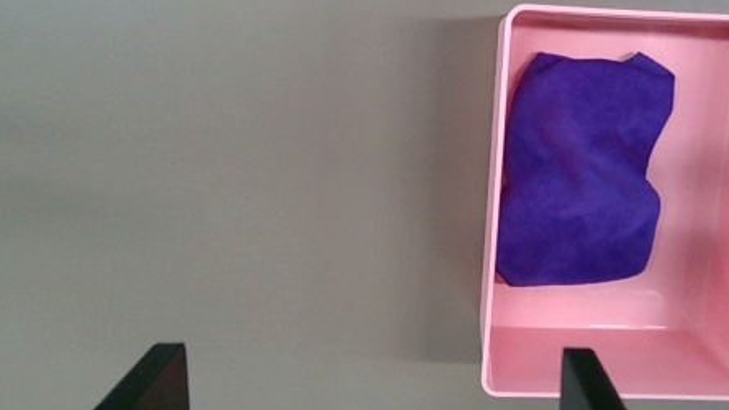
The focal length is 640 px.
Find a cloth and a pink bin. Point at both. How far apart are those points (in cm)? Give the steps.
Cloth: pixel (588, 118), depth ≈ 55.7 cm
Pink bin: pixel (675, 332), depth ≈ 62.7 cm
Difference across the image ≈ 23.5 cm
Depth difference = 62.7 - 55.7 = 7.0 cm
Total distance = √(difference across the image² + depth difference²) = √(23.5² + 7.0²) = 24.5 cm
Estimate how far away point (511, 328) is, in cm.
62.2
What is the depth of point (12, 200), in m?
0.586
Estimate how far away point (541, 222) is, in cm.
57.8
